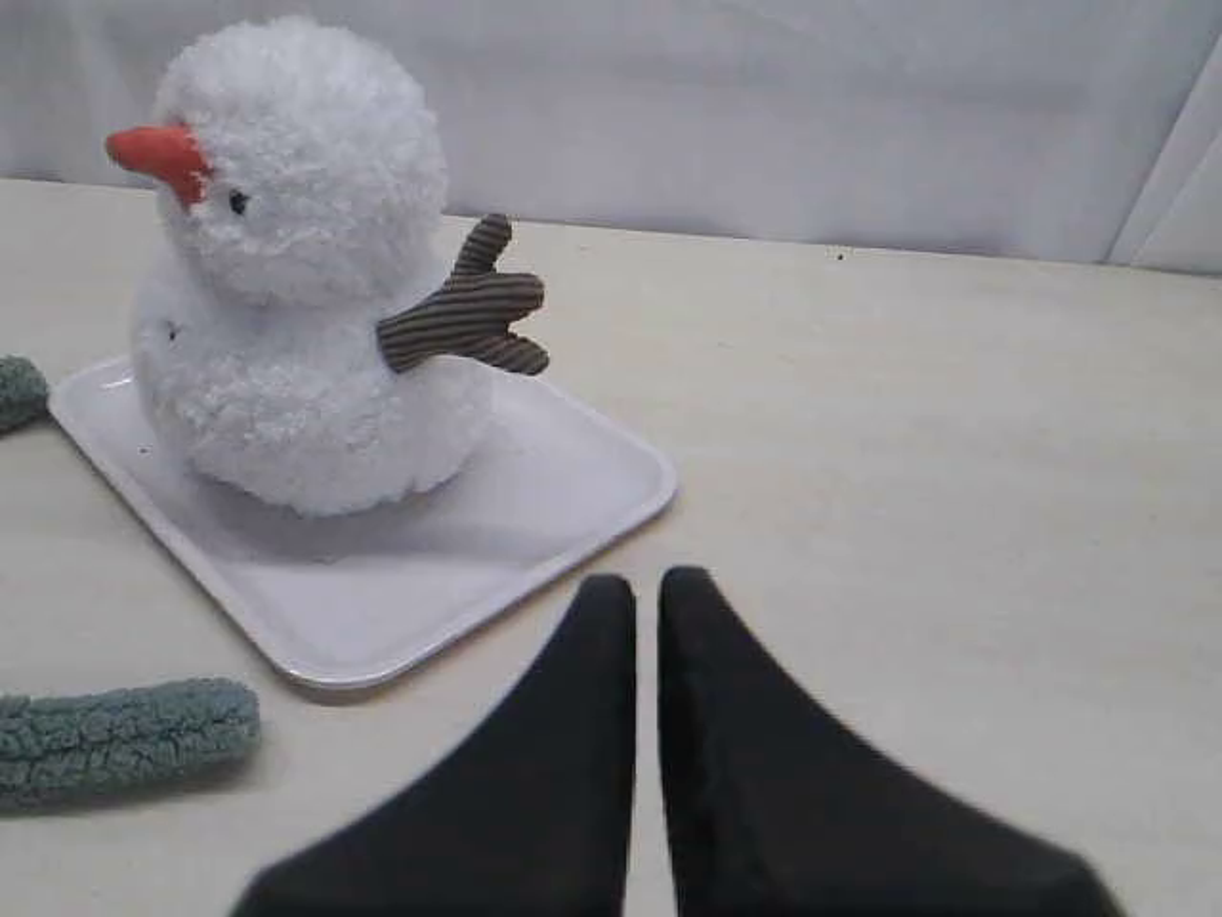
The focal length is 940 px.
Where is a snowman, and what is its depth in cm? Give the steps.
Pixel: (316, 362)
Opposite edges: (166, 73), (435, 486)
Size in pixels = sqrt((435 - 166)**2 + (486 - 73)**2) = 493 px
Actual size ~ 18.2 cm
Depth = focal length * actual size / size in pixels = 940 * 18.2 / 493 = 34.7 cm
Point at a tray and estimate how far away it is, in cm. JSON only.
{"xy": [350, 600], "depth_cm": 36.5}
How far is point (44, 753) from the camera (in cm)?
27.9
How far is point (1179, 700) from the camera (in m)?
0.36
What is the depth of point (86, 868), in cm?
27.1
